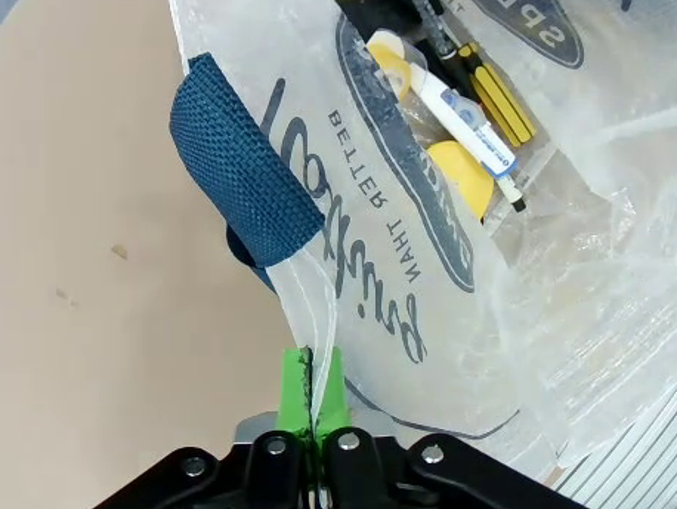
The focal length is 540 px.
**Please identify which of the spot at pixel 624,438 and the spot at pixel 68,309 is nearest the camera.
A) the spot at pixel 68,309
B) the spot at pixel 624,438**
A

**How far is it from the spot at pixel 68,309 over to the spot at pixel 608,466?
A) 642 millimeters
B) 1032 millimeters**
A

**distance camera the spot at pixel 99,453
A) 389 millimeters
B) 187 millimeters**
A

**the spot at pixel 390,197 or the spot at pixel 608,466 nearer to camera
A) the spot at pixel 390,197
B) the spot at pixel 608,466**
A

**Find the distance between the spot at pixel 413,462 and the camera.
A) 63 millimeters
B) 39 millimeters
C) 102 millimeters
D) 25 millimeters**
C

